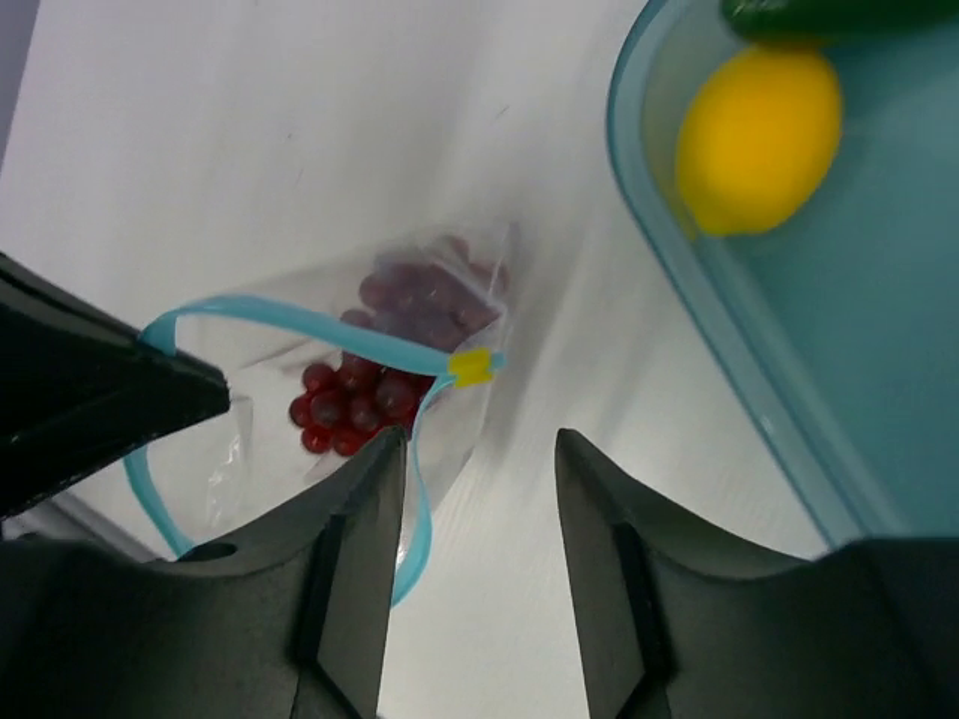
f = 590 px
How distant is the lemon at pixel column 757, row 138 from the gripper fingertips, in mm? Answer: 192
